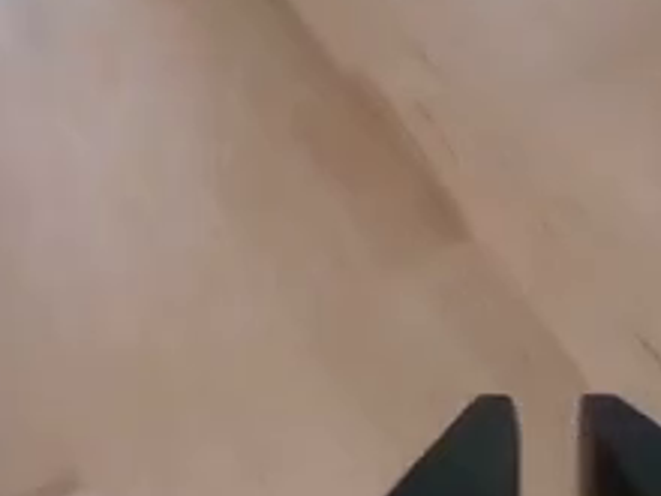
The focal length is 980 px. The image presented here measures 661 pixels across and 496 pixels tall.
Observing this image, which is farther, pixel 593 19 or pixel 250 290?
pixel 593 19

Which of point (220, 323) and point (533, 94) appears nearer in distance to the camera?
point (220, 323)

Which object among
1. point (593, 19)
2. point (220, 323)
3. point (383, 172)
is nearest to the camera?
point (220, 323)

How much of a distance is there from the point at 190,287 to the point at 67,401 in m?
0.035

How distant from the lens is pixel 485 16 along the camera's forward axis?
0.891 feet

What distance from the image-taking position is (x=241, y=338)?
203 millimetres

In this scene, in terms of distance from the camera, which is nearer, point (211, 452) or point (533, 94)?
point (211, 452)

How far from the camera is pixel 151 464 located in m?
0.186

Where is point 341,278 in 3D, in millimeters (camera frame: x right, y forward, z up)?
(3, 210, -6)

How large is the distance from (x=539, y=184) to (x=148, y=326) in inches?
3.56

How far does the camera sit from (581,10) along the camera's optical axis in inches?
10.46

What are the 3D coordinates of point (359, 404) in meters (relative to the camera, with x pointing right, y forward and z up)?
(0.006, 0.186, -0.030)

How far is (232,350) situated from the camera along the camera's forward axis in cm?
20.2

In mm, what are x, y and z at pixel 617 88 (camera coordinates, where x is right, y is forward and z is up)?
(72, 238, 40)

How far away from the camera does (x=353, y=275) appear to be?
0.210m

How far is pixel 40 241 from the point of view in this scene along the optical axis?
0.237 meters

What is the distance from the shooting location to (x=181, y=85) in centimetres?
27.2

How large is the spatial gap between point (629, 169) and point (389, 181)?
0.056 meters

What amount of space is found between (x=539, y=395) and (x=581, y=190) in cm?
5.7

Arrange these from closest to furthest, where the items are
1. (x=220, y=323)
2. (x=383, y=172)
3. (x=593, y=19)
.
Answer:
(x=220, y=323), (x=383, y=172), (x=593, y=19)

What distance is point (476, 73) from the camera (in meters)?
0.253

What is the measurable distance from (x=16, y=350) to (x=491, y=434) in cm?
14.6

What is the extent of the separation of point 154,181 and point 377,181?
55 mm
